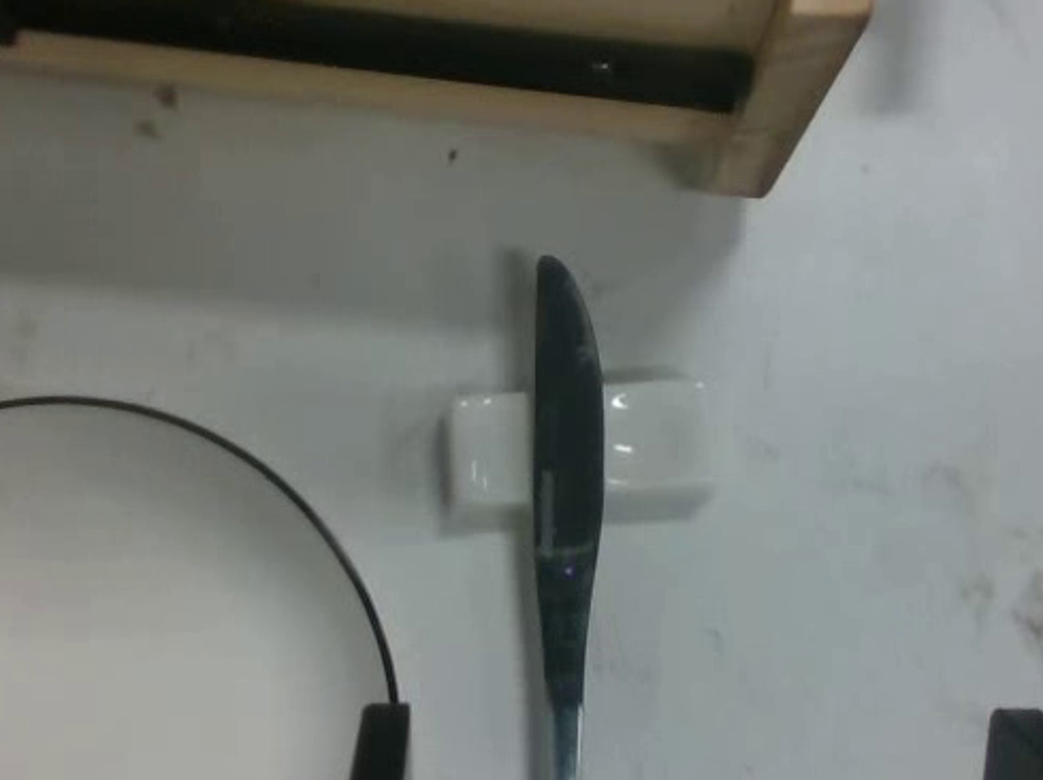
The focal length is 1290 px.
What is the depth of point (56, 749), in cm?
34.9
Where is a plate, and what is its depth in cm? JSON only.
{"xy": [82, 638], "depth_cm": 35.3}
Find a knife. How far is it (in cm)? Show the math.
Pixel: (566, 463)
Endpoints: (536, 585), (591, 585)
Apparent span = 591 - 536 = 55 px
Real span ≈ 1.5 cm
Distance = focal length * real span / apparent span = 1290 * 1.5 / 55 = 35.2 cm
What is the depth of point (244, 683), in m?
0.351
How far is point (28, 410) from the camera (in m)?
0.339
